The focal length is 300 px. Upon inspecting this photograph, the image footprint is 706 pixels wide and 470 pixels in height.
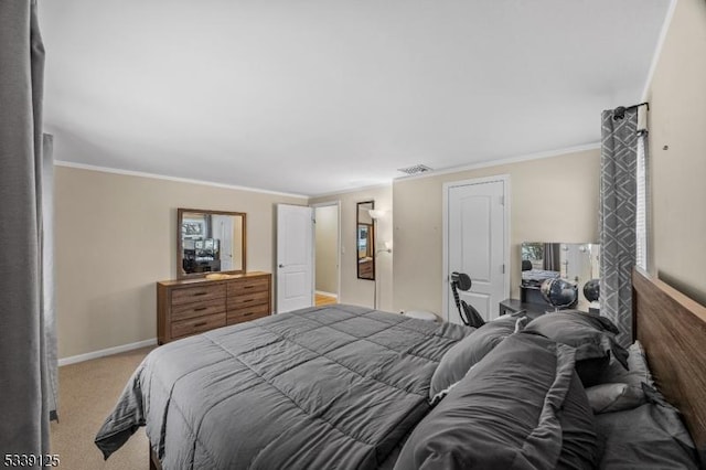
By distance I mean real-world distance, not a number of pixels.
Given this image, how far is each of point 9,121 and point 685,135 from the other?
1.91 metres

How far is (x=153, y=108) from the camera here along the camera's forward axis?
204cm

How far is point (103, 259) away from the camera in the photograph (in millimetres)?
3648

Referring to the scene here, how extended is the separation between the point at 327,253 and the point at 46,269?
17.5 ft

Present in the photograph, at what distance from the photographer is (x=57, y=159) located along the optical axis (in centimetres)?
329

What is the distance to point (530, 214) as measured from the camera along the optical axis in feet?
10.7

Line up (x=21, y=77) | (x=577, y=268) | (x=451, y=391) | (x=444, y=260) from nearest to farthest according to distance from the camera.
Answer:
(x=21, y=77), (x=451, y=391), (x=577, y=268), (x=444, y=260)

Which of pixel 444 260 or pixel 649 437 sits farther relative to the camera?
pixel 444 260

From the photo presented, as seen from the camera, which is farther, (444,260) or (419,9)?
(444,260)

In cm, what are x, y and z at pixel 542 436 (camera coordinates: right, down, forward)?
(41, 44, 65)

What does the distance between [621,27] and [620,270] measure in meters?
1.39

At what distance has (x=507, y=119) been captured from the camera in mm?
2307

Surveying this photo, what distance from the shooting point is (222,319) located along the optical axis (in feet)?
14.2

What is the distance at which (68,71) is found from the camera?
1596 millimetres

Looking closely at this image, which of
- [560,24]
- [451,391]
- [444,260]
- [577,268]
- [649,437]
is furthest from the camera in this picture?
[444,260]

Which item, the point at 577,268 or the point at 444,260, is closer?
the point at 577,268

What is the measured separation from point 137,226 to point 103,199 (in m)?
0.48

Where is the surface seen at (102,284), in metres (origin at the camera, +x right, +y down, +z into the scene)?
(-3.08, 0.60, 3.64)

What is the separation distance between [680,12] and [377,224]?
13.3 feet

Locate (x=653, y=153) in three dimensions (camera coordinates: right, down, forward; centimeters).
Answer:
(164, -44, 162)

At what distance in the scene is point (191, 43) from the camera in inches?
54.2

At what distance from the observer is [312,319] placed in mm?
2496

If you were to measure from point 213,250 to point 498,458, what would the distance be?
4.76m
